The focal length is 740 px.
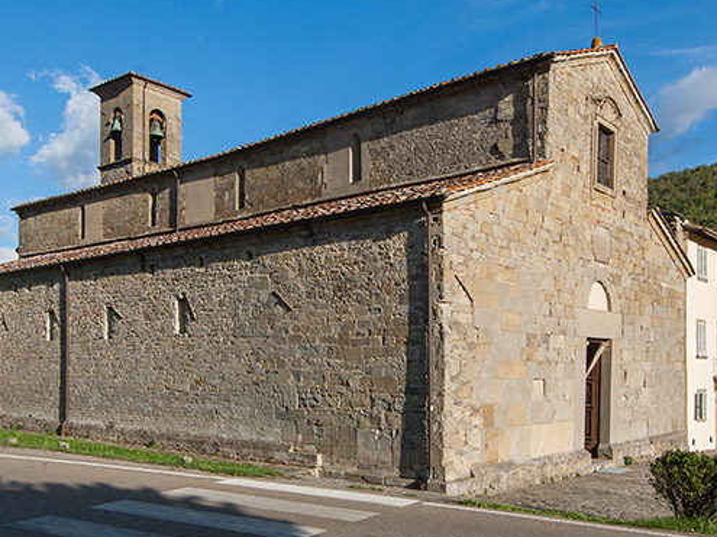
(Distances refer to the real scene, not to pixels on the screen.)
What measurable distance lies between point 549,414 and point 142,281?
1018 centimetres

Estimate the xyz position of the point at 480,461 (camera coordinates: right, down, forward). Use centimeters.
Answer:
(209, 331, 1280)

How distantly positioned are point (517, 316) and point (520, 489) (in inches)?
124

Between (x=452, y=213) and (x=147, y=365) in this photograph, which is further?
(x=147, y=365)

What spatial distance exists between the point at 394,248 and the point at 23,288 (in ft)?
46.4

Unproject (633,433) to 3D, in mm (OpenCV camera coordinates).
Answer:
(6681, 4006, 18118)

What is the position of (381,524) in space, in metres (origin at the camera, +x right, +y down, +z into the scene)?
(0.27, 3.06, 8.89)

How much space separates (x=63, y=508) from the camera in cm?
952

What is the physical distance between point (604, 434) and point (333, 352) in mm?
7288

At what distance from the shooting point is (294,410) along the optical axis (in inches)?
569

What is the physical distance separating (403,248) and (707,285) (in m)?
15.8

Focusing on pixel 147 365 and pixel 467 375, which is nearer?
pixel 467 375

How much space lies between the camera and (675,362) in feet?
66.3

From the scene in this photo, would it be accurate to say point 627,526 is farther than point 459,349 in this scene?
No

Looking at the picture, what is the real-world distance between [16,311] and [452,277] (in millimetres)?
15704

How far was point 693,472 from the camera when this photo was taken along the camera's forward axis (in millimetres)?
9138

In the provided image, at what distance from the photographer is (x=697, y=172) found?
53.1m

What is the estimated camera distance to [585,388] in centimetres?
1654

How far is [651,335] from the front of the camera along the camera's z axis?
19.0 meters

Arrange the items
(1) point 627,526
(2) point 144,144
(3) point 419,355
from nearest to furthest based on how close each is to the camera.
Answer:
(1) point 627,526 < (3) point 419,355 < (2) point 144,144

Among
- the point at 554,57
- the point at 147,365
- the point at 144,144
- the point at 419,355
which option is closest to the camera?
the point at 419,355

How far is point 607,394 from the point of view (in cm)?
1717

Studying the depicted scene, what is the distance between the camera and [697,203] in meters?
39.5
